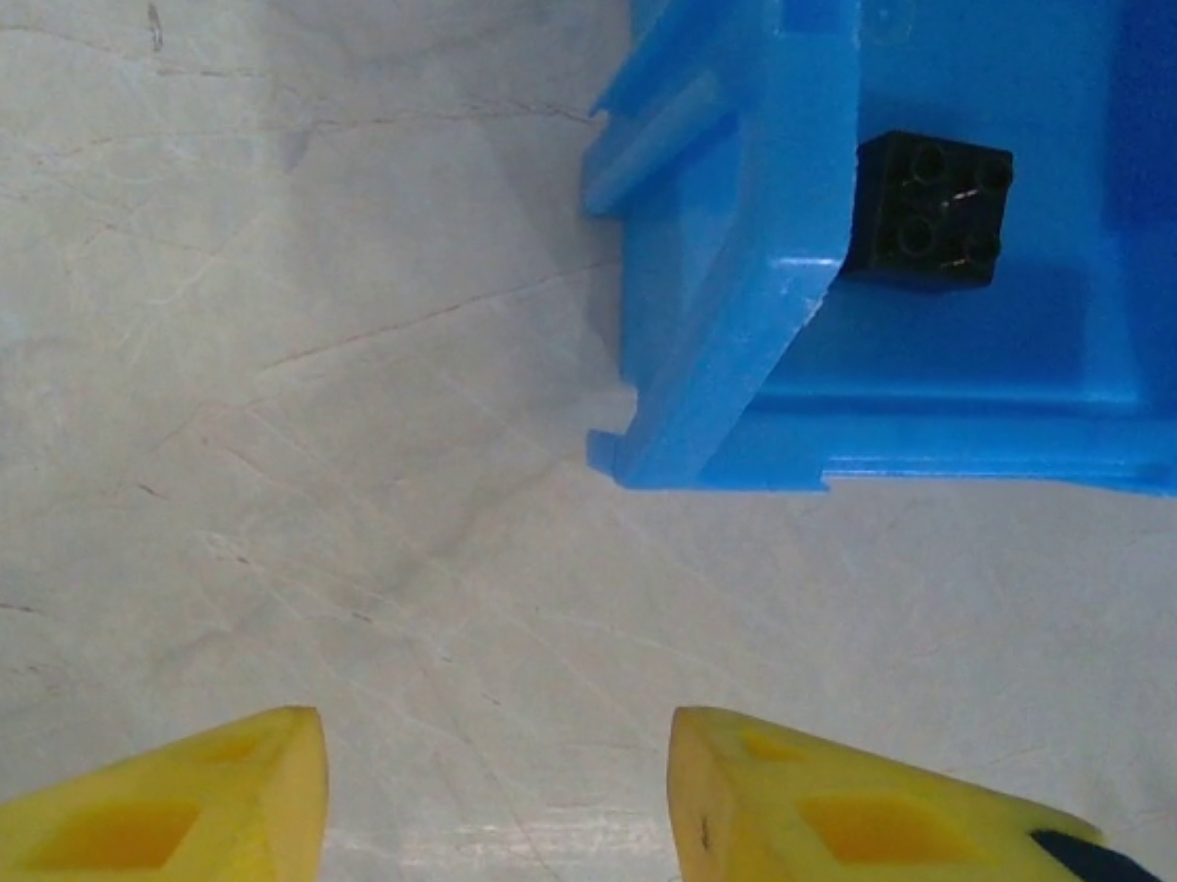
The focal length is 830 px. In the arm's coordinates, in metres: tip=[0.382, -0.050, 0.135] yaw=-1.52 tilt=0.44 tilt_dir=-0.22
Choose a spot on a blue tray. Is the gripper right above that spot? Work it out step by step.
Blue tray: pixel (785, 47)
Spot straight below the gripper: (435, 567)
Gap right in the picture ≈ 0.033 m
Gap up in the picture ≈ 0.079 m
Picture right, in the arm's axes = (cos(yaw), sin(yaw)) = (cos(-1.52), sin(-1.52)) = (0.051, -0.999)
Picture up, in the arm's axes = (-sin(yaw), cos(yaw)) = (0.999, 0.051)
Move = gap right * picture right + gap up * picture up = 0.033 * (0.051, -0.999) + 0.079 * (0.999, 0.051) = (0.081, -0.029) m
Goal = tip + move = (0.382, -0.050) + (0.081, -0.029) = (0.463, -0.079) m
Length of the move = sqrt(0.081^2 + (-0.029)^2) = 0.086 m
Lined up (within 0.02 m)? 0.086 >= 0.02, so no
